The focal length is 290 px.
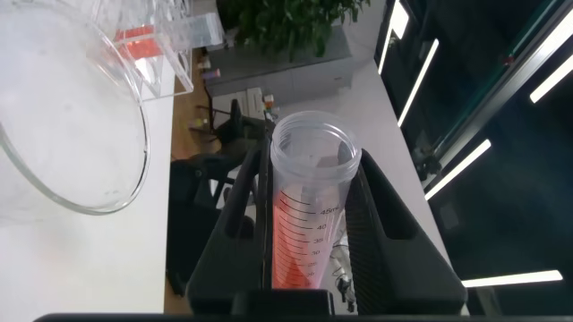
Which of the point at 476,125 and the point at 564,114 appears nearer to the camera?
the point at 564,114

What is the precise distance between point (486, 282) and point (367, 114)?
3059 mm

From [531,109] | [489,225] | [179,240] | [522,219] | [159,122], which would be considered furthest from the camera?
[489,225]

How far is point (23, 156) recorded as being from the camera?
19.1 centimetres

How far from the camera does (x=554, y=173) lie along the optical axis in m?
2.97

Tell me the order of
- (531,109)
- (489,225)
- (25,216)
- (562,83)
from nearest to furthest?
(25,216) < (562,83) < (531,109) < (489,225)

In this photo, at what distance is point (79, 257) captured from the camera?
0.22 m

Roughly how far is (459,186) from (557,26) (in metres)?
2.46

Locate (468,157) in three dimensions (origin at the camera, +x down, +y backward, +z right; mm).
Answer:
(-87, -4037, 2582)

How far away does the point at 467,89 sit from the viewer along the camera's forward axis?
3.73 metres

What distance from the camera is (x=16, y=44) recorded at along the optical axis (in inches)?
7.93

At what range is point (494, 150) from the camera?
362.6cm

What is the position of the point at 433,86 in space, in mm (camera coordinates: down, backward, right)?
(-1181, -4383, 2269)

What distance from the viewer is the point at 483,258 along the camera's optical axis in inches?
162.80

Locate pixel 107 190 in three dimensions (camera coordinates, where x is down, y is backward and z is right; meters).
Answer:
(0.024, -0.267, -0.163)

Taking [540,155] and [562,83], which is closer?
[562,83]

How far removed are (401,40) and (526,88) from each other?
2.25 m

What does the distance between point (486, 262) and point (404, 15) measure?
3930mm

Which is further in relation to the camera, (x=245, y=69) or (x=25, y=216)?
(x=245, y=69)

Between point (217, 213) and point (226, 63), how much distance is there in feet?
9.13

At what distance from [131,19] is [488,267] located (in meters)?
5.14

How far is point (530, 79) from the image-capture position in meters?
3.03

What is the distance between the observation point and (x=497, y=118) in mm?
3493
